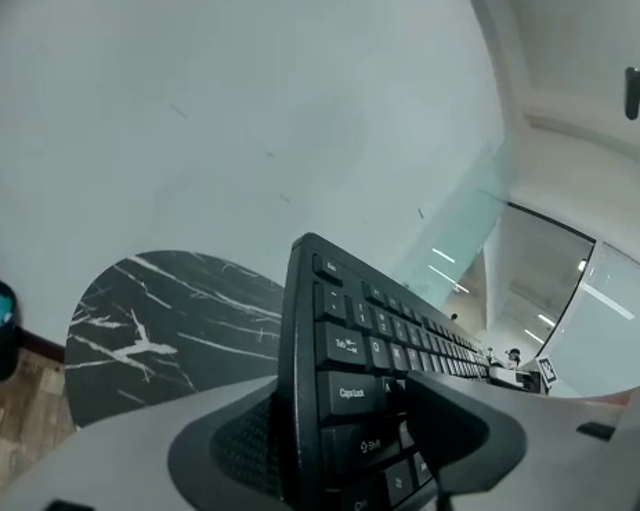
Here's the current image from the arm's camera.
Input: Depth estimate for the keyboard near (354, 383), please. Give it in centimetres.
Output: 9.1cm
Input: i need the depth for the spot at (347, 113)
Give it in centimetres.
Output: 65.6cm
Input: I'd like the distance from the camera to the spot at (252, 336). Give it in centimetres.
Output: 40.6cm
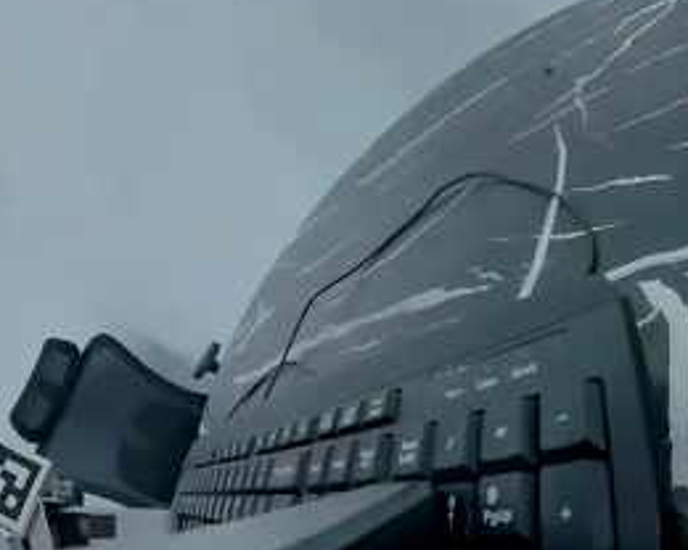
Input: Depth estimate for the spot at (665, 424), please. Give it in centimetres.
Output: 8.6cm
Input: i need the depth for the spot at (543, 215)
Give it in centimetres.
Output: 20.0cm
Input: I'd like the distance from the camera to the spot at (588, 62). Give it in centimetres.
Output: 28.8cm
